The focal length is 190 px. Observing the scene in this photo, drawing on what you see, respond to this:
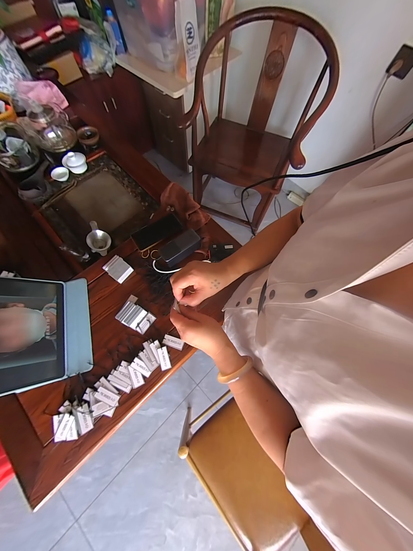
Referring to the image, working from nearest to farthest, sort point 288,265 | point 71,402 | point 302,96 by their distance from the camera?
point 288,265 < point 71,402 < point 302,96

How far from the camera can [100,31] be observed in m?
1.137

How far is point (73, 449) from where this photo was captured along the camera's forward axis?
0.450 metres

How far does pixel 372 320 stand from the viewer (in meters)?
0.148

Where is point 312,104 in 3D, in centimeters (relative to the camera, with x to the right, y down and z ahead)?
(56.7, -91.3, 99.3)

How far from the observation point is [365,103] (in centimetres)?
99.2

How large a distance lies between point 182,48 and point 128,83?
0.464 m

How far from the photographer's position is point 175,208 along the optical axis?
2.199 feet

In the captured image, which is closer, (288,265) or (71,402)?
(288,265)

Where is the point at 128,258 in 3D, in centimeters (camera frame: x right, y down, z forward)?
(-25.7, -5.7, 61.1)

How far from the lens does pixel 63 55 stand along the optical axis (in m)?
1.109

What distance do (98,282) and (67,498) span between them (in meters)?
1.454

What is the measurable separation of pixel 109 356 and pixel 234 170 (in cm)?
117.5

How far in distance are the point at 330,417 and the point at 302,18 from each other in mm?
1569

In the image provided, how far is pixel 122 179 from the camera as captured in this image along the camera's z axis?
0.784m

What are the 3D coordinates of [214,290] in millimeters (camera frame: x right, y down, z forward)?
(15, 27, 340)

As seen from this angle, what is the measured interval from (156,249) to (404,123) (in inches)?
48.11

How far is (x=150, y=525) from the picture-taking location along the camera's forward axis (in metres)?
1.025

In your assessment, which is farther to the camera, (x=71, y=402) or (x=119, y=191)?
(x=119, y=191)

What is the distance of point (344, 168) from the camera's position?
263mm

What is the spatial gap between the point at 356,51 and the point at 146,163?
1089mm

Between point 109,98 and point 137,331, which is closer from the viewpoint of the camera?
point 137,331

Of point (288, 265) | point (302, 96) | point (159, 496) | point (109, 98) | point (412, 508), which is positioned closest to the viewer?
point (412, 508)
